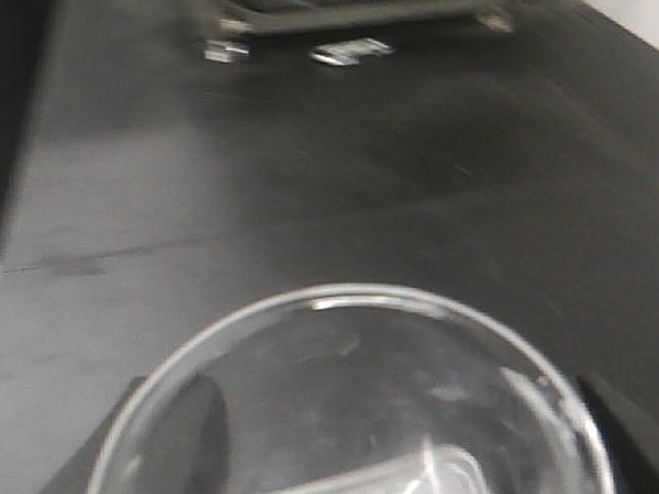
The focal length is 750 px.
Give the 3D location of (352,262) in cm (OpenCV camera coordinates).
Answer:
(1.8, 1.3, 59.6)

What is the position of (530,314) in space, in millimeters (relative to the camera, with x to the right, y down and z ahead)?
(146, 49, 539)

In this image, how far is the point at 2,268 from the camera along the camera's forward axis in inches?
23.36

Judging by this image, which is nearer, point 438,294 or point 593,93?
point 438,294

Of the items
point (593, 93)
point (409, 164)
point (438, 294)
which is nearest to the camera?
point (438, 294)

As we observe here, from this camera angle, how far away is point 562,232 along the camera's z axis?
2.049ft

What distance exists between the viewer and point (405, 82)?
86.6 cm

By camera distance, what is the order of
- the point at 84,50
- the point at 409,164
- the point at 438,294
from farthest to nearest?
1. the point at 84,50
2. the point at 409,164
3. the point at 438,294

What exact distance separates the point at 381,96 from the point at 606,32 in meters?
0.356

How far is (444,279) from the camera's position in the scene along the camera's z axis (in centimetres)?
57.6

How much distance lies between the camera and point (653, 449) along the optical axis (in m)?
0.097

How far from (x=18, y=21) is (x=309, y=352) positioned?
158.4cm

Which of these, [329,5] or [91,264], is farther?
[329,5]

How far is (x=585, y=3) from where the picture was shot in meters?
1.060

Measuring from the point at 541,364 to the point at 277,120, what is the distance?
0.704m

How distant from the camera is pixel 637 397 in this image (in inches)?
18.44

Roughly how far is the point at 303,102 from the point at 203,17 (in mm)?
171

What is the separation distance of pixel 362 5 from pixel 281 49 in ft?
0.400

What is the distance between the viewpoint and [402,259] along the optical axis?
0.598 meters

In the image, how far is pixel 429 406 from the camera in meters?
0.117

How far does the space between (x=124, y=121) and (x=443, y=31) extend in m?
0.440

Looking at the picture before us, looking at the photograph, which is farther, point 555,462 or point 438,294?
point 438,294

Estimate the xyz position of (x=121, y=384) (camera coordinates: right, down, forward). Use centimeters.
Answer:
(-13.3, 8.8, 49.1)
